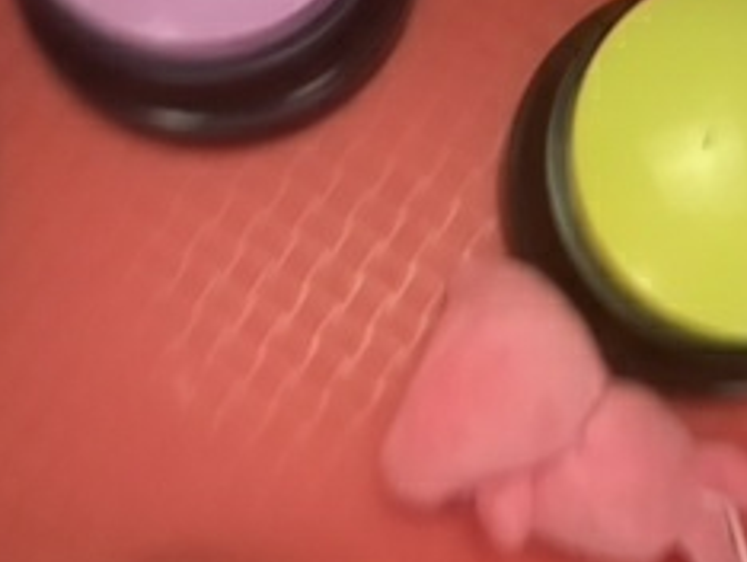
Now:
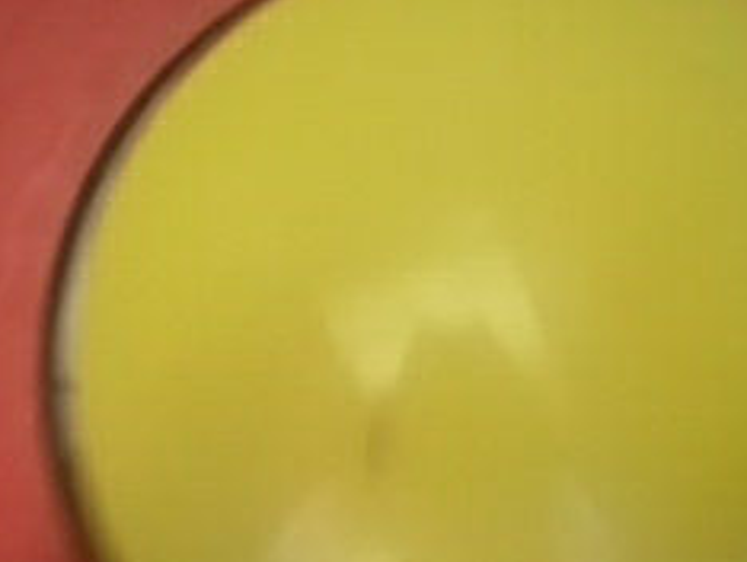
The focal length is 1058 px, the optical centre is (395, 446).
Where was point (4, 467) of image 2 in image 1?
[451, 199]
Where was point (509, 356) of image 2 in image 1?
[744, 130]
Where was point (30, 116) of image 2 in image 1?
[494, 33]
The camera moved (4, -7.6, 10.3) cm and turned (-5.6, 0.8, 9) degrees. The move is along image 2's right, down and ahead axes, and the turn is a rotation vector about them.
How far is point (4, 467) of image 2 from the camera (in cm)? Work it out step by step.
Same point in image 1: (451, 199)
Lens distortion: small
Corrected for the turn = (451, 199) rotated by (5.6, -0.8, -9) degrees = (389, 83)
Disparity in x = 389 - 4 = 385 px
Pixels from centre = 389 - 395 = -6 px
Depth = (focal length · move right - pixels from centre · move ahead) / disparity = (1058 · 4 - (-6) · 10.3) / 385 = (4232 - (-61.8)) / 385 = 4293.8 / 385 = 11.2 cm
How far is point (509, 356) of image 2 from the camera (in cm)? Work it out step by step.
Same point in image 1: (744, 130)
Lens distortion: small
Corrected for the turn = (744, 130) rotated by (5.6, -0.8, -9) degrees = (677, -37)
Disparity in y = -37 - 356 = -393 px
Pixels from centre = -37 - 446 = -483 px
Depth = (focal length · move down - pixels from centre · move ahead) / disparity = (1058 · (-7.6) - (-483) · 10.3) / (-393) = (-8040.8 - (-4974.9)) / (-393) = -3065.9 / (-393) = 7.8 cm
